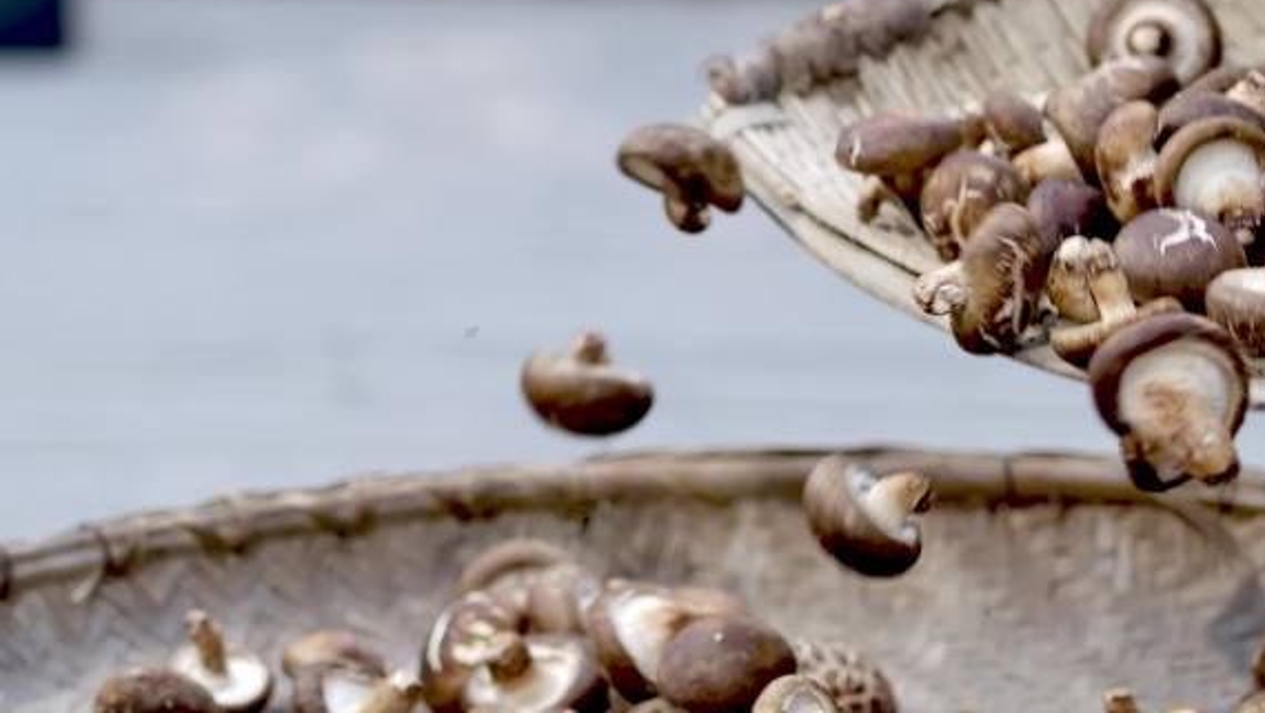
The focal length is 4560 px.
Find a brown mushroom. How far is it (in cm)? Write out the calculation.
Pixel: (1172, 398)
Endpoints: (1152, 316), (1192, 476)
Size in the image = √((1192 − 1152)² + (476 − 316)²) = 165 px
Real size ≈ 5.3 cm
Depth = focal length × real size ÷ size in the image = 4560 × 5.3 ÷ 165 = 146.5 cm
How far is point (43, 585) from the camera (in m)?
1.864
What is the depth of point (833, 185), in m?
1.731
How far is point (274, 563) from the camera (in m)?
1.920
